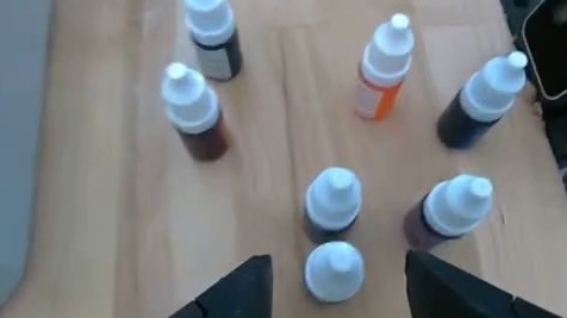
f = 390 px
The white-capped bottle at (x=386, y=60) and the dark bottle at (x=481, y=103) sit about 1.4 inches from each other.
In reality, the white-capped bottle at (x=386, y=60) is 0.7 inches wide.
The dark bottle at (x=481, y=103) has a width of 0.7 inches.
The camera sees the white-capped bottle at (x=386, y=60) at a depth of 5.3 inches.
